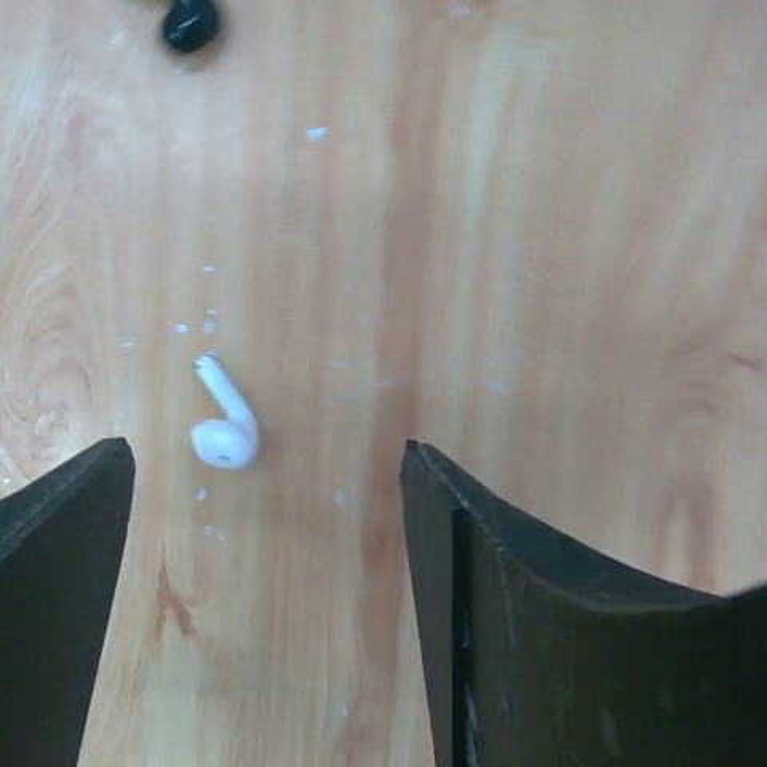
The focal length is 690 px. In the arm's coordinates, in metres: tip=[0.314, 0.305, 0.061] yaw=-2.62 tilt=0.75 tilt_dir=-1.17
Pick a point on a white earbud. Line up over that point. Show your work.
White earbud: at (226, 440)
Where the gripper would land: (249, 420)
Gap right in the image: about -0.007 m
Gap up in the image: about -0.005 m
Image right, in the arm's axes = (cos(yaw), sin(yaw)) = (cos(-2.62), sin(-2.62)) = (-0.867, -0.498)
Image up, in the arm's axes = (-sin(yaw), cos(yaw)) = (0.498, -0.867)
Move = gap right * image right + gap up * image up = -0.007 * (-0.867, -0.498) + (-0.005) * (0.498, -0.867) = (0.004, 0.008) m
Target = tip + move = (0.314, 0.305) + (0.004, 0.008) = (0.318, 0.313) m
Length of the move = sqrt(0.004^2 + 0.008^2) = 0.009 m
Lined up before the move (within 0.02 m)? 0.009 < 0.02, so yes
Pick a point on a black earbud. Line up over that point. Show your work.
Black earbud: at (202, 32)
Where the gripper would land: (249, 420)
Gap right in the image: about -0.011 m
Gap up in the image: about 0.103 m
Image right, in the arm's axes = (cos(yaw), sin(yaw)) = (cos(-2.62), sin(-2.62)) = (-0.867, -0.498)
Image up, in the arm's axes = (-sin(yaw), cos(yaw)) = (0.498, -0.867)
Move = gap right * image right + gap up * image up = -0.011 * (-0.867, -0.498) + 0.103 * (0.498, -0.867) = (0.061, -0.084) m
Target = tip + move = (0.314, 0.305) + (0.061, -0.084) = (0.375, 0.221) m
Length of the move = sqrt(0.061^2 + (-0.084)^2) = 0.104 m
Lined up before the move (within 0.02 m)? 0.104 >= 0.02, so no
